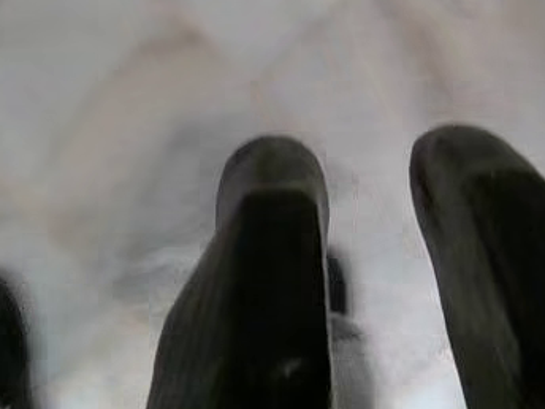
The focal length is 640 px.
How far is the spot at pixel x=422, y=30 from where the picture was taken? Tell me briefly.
Roughly 0.632 meters from the viewpoint.
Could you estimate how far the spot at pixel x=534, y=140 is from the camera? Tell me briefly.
0.629 meters.
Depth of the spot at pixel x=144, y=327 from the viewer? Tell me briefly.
Somewhere near 0.656 meters.
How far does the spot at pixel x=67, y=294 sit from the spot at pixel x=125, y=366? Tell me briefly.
0.093 meters or so.
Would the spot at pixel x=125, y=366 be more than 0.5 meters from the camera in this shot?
Yes
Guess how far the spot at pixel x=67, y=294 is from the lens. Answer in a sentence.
I'd say 0.660 meters.
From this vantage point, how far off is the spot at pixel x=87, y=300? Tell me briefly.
Close to 0.658 meters.
